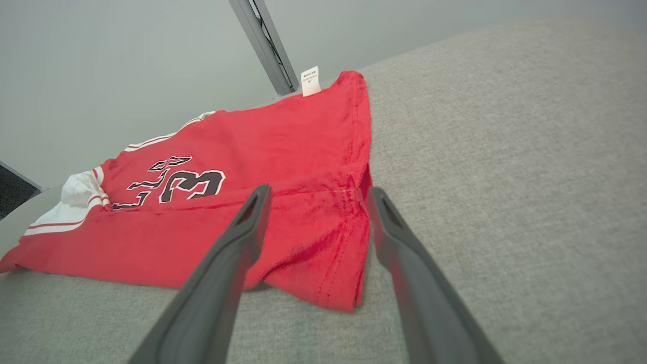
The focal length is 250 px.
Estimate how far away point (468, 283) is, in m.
0.12
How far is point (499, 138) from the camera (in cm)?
16.4
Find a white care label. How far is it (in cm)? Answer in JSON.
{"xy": [311, 87], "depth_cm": 29.0}
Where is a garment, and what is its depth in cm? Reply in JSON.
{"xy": [147, 209], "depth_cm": 23.0}
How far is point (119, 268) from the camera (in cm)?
19.1
